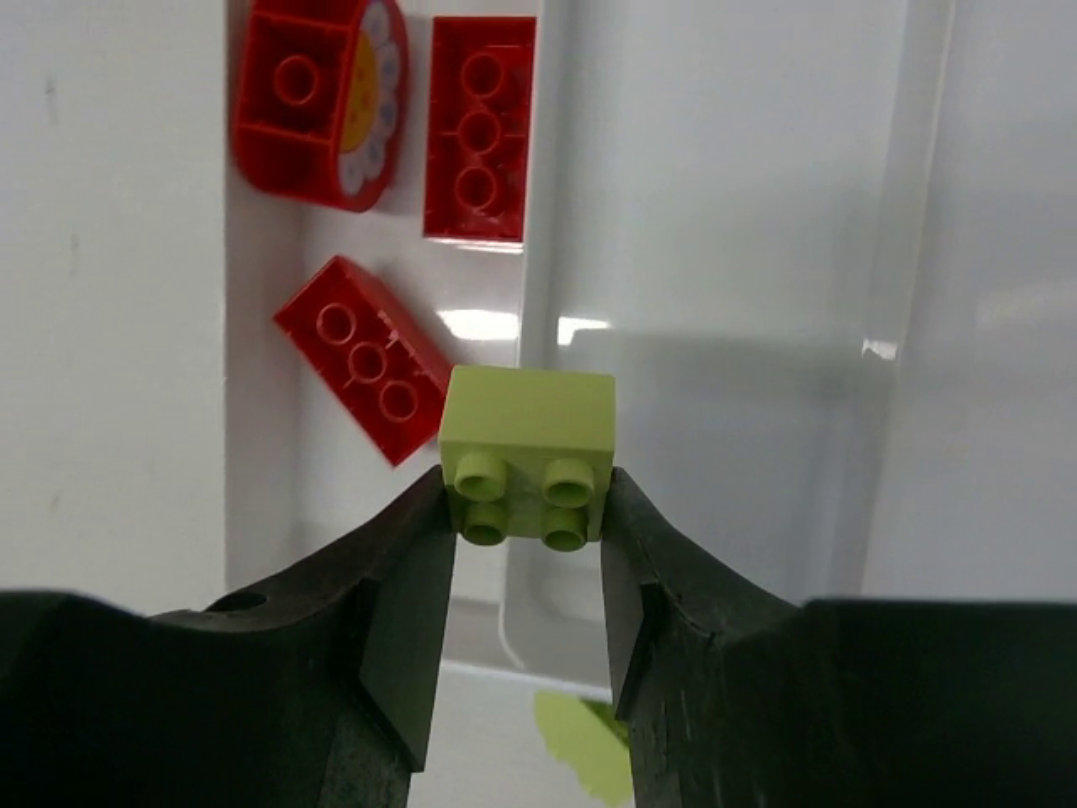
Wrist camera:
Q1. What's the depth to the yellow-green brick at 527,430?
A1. 12.1 cm.

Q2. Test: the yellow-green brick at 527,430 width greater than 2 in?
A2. No.

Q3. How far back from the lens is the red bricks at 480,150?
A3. 19.9 cm.

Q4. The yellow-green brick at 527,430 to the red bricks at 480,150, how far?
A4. 11.3 cm.

